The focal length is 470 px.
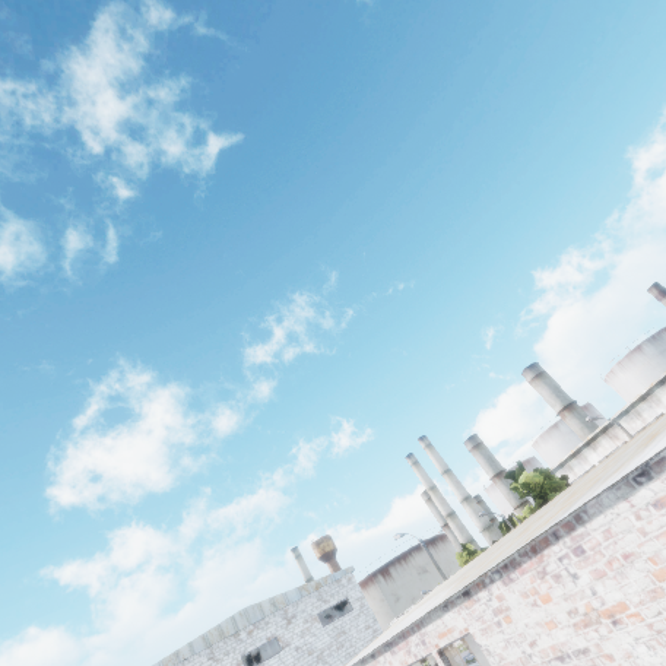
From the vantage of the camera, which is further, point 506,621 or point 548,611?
point 506,621

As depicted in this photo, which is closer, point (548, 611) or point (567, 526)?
point (567, 526)

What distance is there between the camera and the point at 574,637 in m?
7.31

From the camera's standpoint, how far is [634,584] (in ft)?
20.9

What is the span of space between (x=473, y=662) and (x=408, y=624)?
39.7m

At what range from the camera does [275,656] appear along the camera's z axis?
3240 cm

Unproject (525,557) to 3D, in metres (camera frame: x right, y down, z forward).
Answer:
(3.36, 3.98, 7.92)

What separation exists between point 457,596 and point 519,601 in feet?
5.77

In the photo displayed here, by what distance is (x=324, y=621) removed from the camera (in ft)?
142

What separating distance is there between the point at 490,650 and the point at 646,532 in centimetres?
487

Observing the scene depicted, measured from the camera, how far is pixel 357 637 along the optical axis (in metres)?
34.7

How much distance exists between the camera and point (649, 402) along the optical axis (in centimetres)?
3770

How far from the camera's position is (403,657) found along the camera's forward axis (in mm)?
11841

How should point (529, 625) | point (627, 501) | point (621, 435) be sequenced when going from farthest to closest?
1. point (621, 435)
2. point (529, 625)
3. point (627, 501)

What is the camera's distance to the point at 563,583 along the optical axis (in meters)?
7.35

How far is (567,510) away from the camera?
749cm

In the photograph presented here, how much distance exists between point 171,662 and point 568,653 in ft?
106

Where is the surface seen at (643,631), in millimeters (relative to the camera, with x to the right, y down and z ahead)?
(4403, 4278, 6348)

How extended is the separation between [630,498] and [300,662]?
34.9 meters

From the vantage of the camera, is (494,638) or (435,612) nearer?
(494,638)

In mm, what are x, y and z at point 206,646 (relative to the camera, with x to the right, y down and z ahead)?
(-8984, 22399, 31515)

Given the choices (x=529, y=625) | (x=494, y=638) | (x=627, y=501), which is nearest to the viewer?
(x=627, y=501)

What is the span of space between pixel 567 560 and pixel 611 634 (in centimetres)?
114
